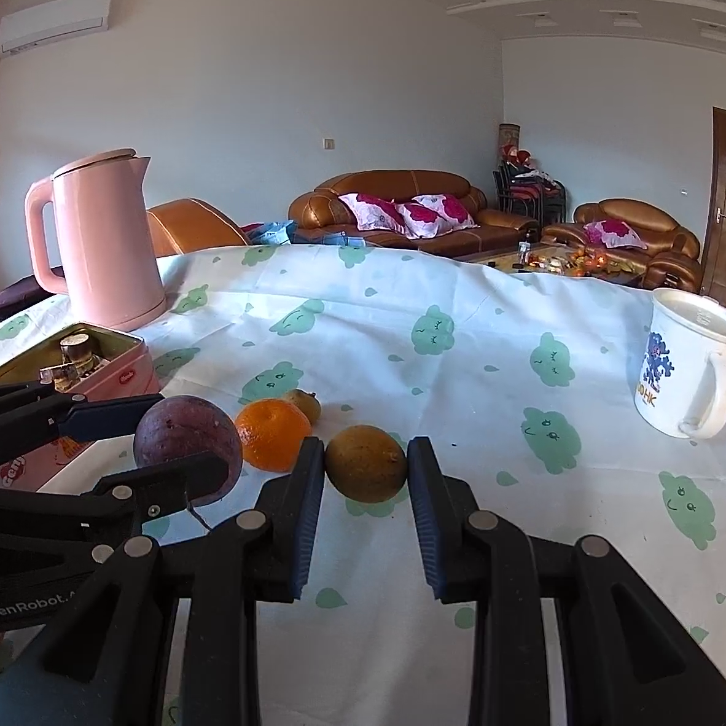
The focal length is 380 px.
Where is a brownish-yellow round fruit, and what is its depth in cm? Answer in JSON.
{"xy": [363, 458], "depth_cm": 11.3}
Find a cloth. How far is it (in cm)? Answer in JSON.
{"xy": [414, 344], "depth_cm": 35.6}
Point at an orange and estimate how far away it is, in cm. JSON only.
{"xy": [274, 427], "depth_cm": 21.0}
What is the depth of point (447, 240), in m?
2.552
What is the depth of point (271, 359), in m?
0.341
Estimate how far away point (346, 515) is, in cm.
18.8
